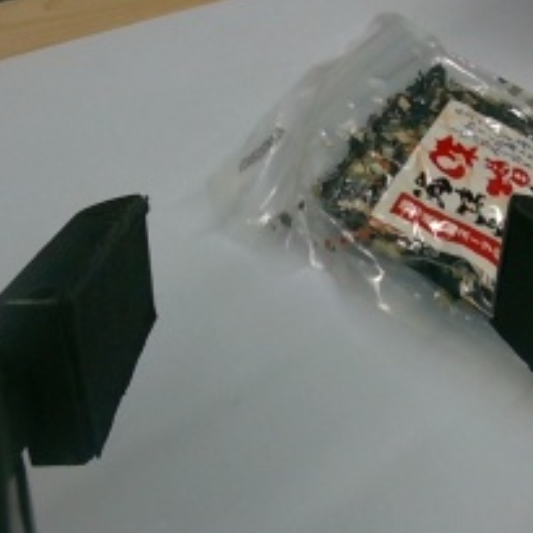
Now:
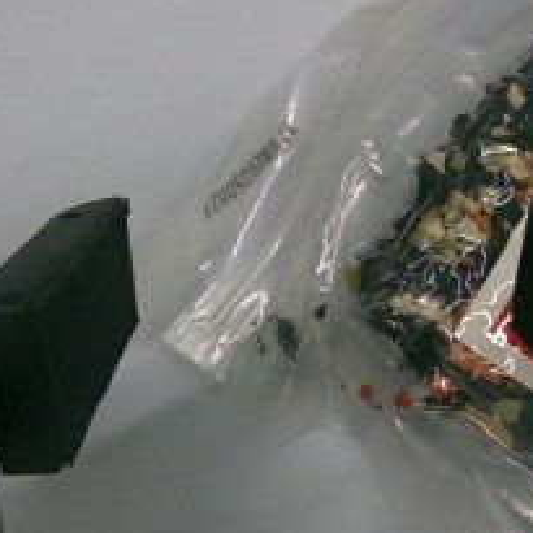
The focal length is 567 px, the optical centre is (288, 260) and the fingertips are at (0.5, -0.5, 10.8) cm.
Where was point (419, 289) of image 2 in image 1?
[352, 196]
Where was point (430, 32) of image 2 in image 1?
[355, 74]
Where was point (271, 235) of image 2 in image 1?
[273, 181]
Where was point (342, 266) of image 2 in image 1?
[310, 185]
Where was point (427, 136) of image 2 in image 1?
[354, 125]
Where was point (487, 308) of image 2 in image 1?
[388, 201]
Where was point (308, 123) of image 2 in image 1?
[289, 126]
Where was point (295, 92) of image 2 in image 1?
[280, 112]
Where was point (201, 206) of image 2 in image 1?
[237, 166]
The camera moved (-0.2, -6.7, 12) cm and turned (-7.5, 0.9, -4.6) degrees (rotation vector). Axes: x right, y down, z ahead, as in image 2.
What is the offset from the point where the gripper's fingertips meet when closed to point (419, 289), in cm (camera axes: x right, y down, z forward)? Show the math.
In image 1: (352, 196)
Lens distortion: small
With the camera's turn undone = (352, 196) rotated by (7.5, -0.9, 4.6) degrees = (352, 125)
Disparity in y = 125 − 289 = -164 px
Pixels from centre = 125 − 260 = -135 px
Depth = (focal length × move down − pixels from centre × move ahead) ÷ disparity = (567 × (-6.7) − (-135) × 12) ÷ (-164) = (-3798.9 − (-1620)) ÷ (-164) = -2178.9 ÷ (-164) = 13.3 cm
Right of the camera = (x − centre x) × depth ÷ focal length = (419 − 288) × 13.3 ÷ 567 = 3.1 cm
Down from the camera = (y − centre y) × depth ÷ focal length = (289 − 260) × 13.3 ÷ 567 = 0.7 cm
Offset = (right, down, depth) − fingertips = (3.1, 0.7, 13.3) − (0.5, -0.5, 10.8) = (2.6, 1.2, 2.5) cm
Between the fingers? no
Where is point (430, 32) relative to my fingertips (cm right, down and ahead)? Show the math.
In image 1: (355, 74)
Lens distortion: small
With the camera's turn undone = (355, 74) rotated by (7.5, -0.9, 4.6) degrees = (368, -6)
Disparity in x = 368 − 430 = -62 px
Pixels from centre = 368 − 288 = 80 px
Depth = (focal length × move right − pixels from centre × move ahead) ÷ disparity = (567 × (-0.2) − 80 × 12) ÷ (-62) = (-113.4 − 960) ÷ (-62) = -1073.4 ÷ (-62) = 17.3 cm
Right of the camera = (x − centre x) × depth ÷ focal length = (430 − 288) × 17.3 ÷ 567 = 4.3 cm
Down from the camera = (y − centre y) × depth ÷ focal length = (32 − 260) × 17.3 ÷ 567 = -7.0 cm
Offset = (right, down, depth) − fingertips = (4.3, -7.0, 17.3) − (0.5, -0.5, 10.8) = (3.8, -6.5, 6.5) cm
Between the fingers? no
